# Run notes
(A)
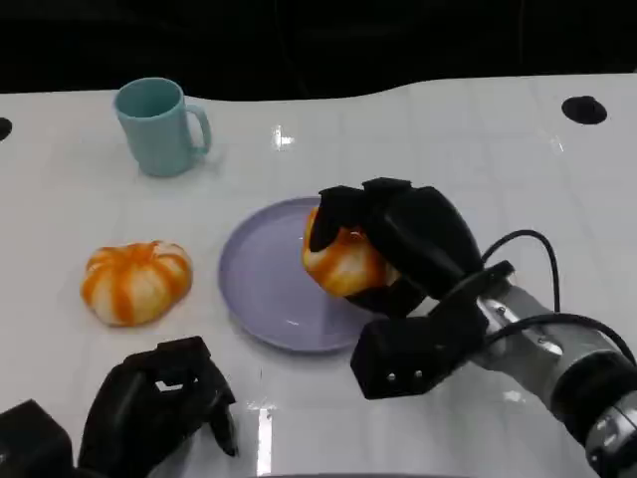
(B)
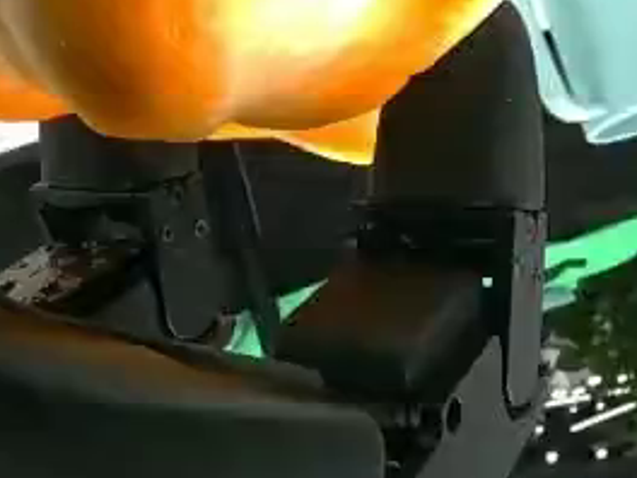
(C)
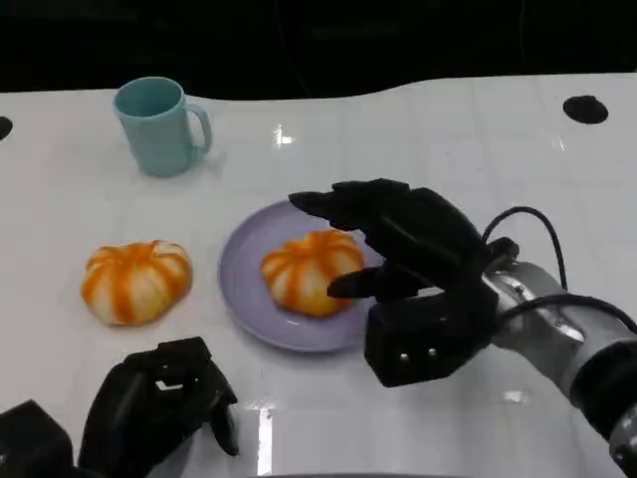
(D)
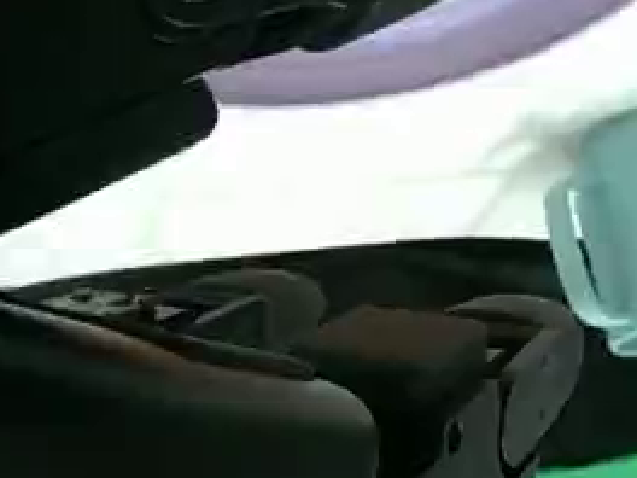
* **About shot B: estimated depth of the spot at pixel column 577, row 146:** 39.0 in
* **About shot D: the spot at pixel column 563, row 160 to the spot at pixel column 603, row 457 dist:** 22.7 in
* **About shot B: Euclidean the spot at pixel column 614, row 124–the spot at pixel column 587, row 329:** 163.2 in
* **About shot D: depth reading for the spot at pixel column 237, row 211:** 17.9 in
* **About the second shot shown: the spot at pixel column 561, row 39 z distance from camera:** 16.0 in
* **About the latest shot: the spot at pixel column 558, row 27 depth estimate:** 11.2 in
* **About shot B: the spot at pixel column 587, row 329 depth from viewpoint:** 172.8 in
